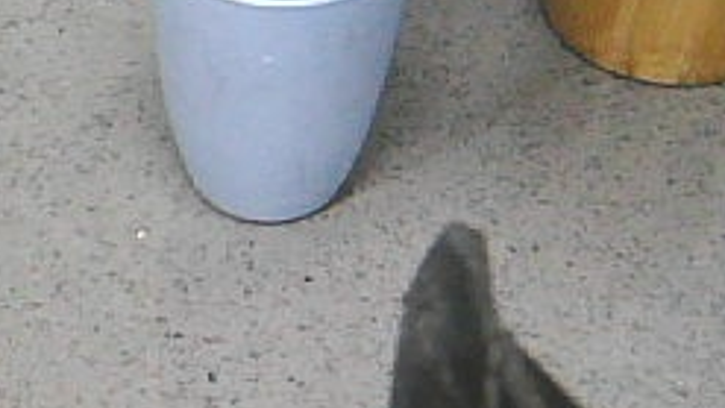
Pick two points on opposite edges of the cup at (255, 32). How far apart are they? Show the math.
True span ~ 6.8 cm
Edges: (157, 32), (397, 32)
Apparent span = 397 - 157 = 240 px
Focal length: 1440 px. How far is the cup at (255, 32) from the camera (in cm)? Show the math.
Depth = focal length * true span / apparent span = 1440 * 6.8 / 240 = 40.8 cm
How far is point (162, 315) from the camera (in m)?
0.437
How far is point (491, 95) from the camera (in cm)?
50.6
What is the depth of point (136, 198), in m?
0.471
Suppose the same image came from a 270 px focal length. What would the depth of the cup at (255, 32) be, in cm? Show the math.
Depth = focal length * true span / apparent span = 270 * 6.8 / 240 = 7.7 cm
